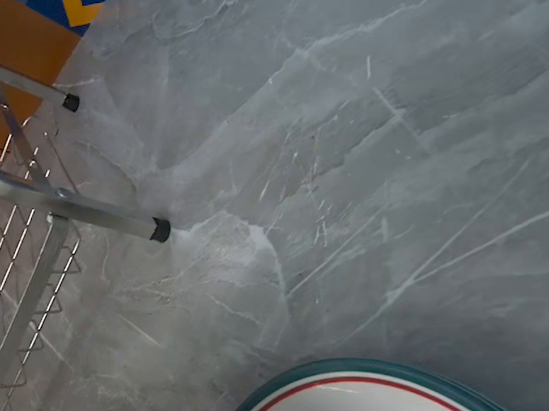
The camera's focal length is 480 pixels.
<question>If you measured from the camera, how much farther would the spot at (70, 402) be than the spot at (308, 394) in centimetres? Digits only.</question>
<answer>17</answer>
